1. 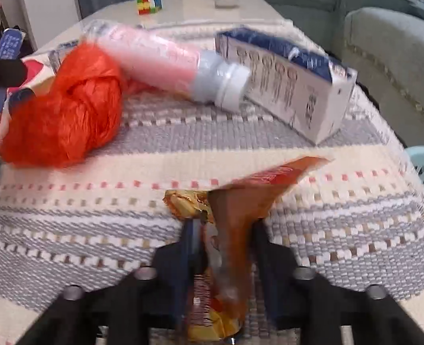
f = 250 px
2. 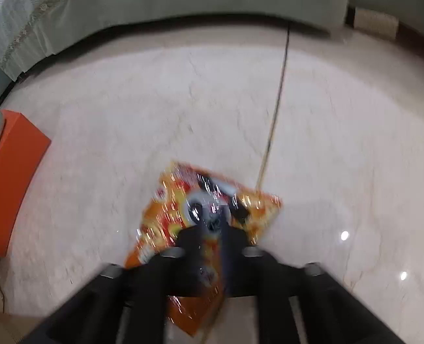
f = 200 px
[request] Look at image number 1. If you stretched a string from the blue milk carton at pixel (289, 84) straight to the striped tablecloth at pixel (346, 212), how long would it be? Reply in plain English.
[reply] Looks like 10.3 centimeters.
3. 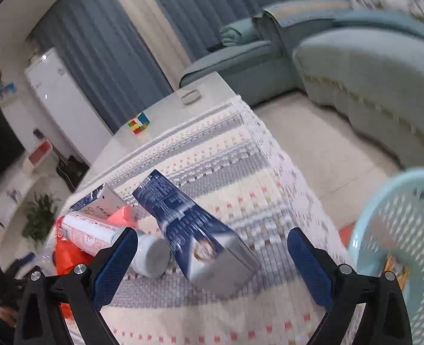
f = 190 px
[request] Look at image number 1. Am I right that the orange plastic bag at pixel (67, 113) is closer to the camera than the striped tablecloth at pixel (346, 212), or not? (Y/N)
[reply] N
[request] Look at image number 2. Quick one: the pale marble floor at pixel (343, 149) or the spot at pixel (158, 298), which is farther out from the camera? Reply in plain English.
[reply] The pale marble floor at pixel (343, 149), by depth.
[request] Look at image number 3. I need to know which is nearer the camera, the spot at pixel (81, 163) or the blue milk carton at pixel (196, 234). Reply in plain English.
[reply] The blue milk carton at pixel (196, 234) is the nearer one.
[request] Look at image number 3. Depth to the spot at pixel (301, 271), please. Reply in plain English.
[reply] Roughly 8.2 centimeters.
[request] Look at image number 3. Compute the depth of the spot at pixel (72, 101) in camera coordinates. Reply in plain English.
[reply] That's 154.3 centimeters.
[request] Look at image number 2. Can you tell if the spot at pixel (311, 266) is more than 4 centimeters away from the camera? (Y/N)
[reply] Y
